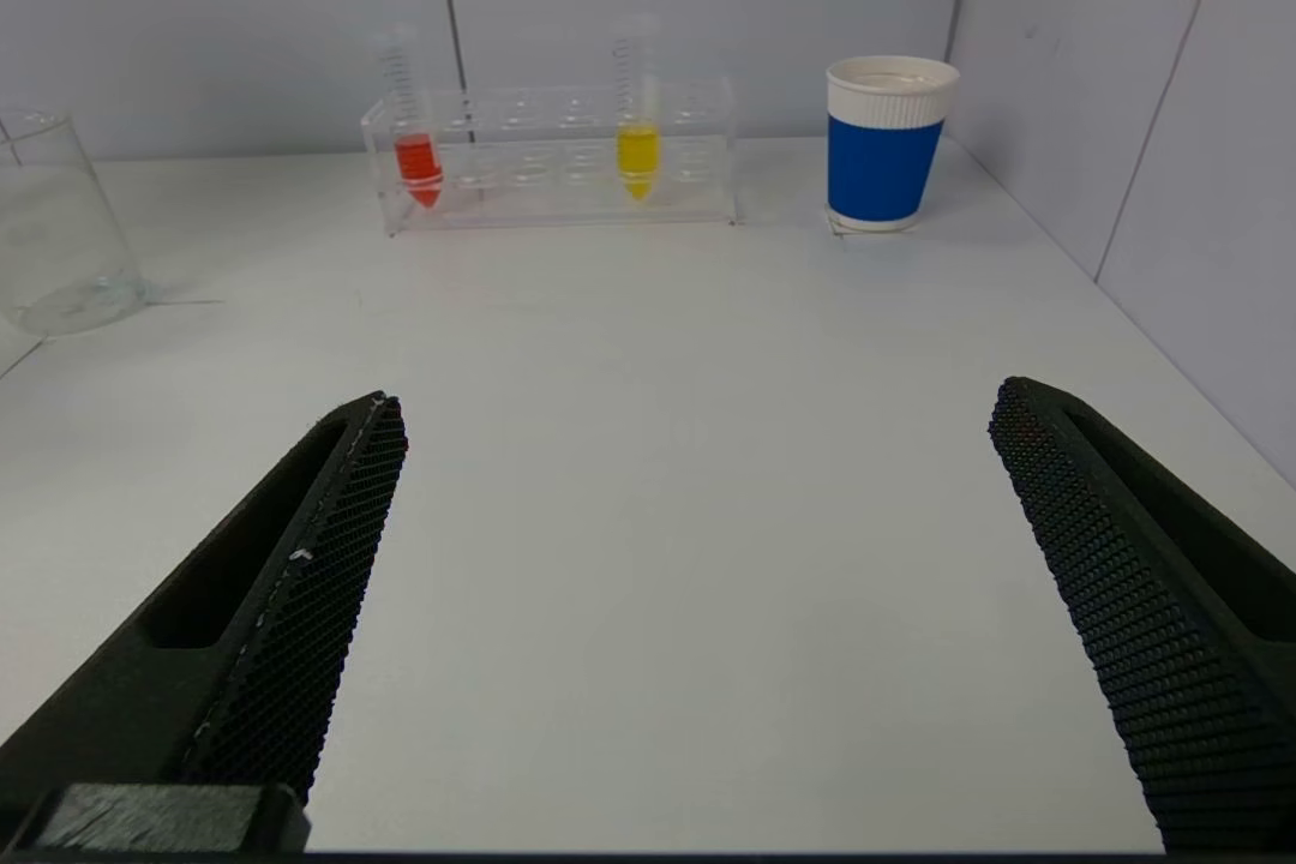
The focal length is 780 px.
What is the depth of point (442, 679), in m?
0.250
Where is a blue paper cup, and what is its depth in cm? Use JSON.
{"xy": [891, 91], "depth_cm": 44.0}
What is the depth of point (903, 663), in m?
0.248
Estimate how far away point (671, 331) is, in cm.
41.3
